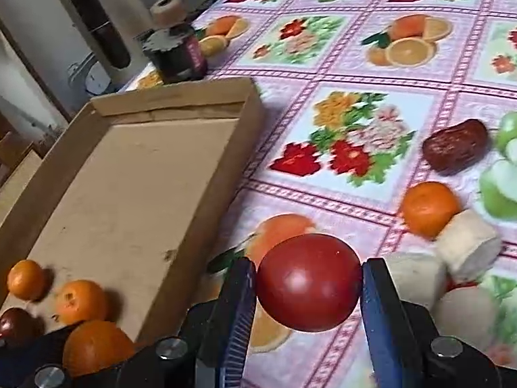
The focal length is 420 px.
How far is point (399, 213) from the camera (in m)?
0.240
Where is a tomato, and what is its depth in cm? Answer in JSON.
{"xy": [311, 275], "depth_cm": 10.9}
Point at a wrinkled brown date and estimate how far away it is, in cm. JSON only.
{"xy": [457, 147], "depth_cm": 23.2}
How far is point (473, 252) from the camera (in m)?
0.181
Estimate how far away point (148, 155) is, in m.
0.354
